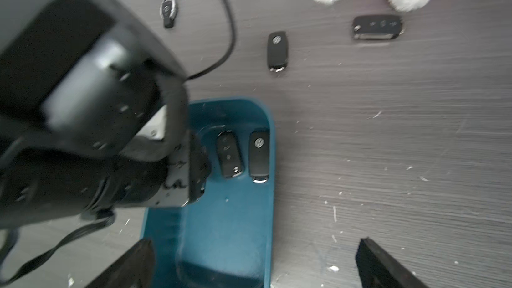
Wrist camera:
How far into the scene is the car key @ (371, 27), counting from the camera?
Answer: Depth: 12.4 inches.
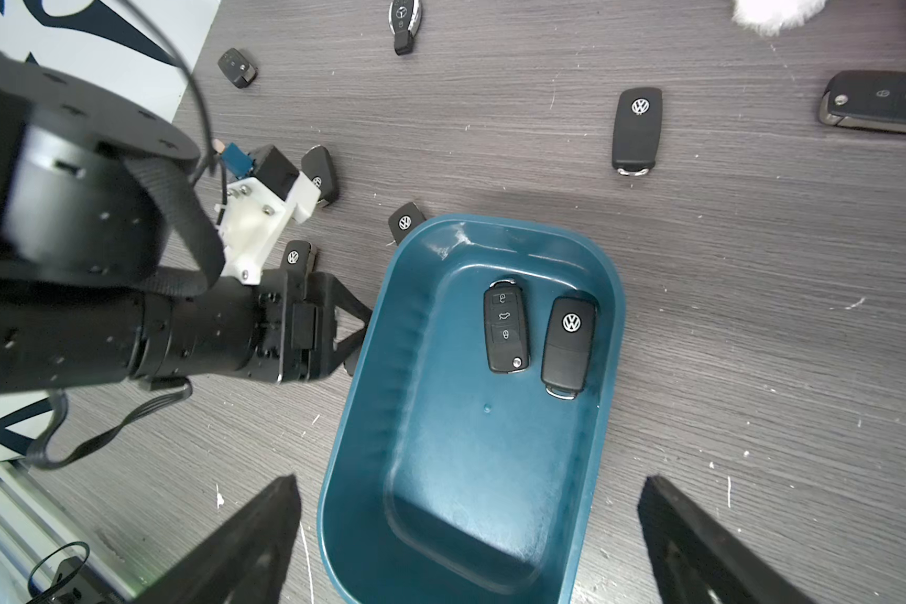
How far into the scene is the car key @ (507, 345), counting from the camera?
Answer: Depth: 10.5 inches.
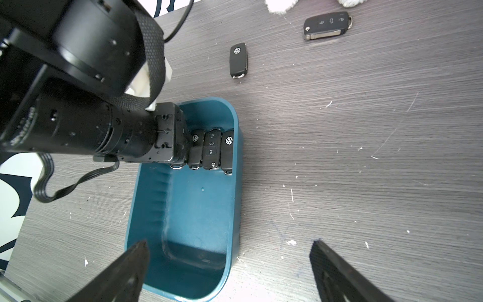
How far into the scene is the car key @ (331, 24), counting from the camera?
Answer: Depth: 10.6 inches.
